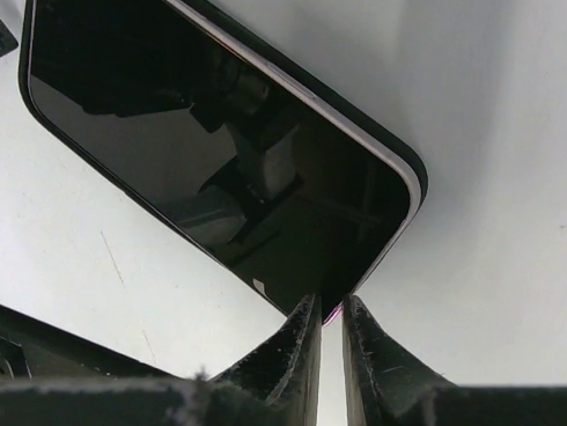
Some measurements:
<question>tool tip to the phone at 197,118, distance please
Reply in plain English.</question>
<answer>Something like 0.074 meters.</answer>
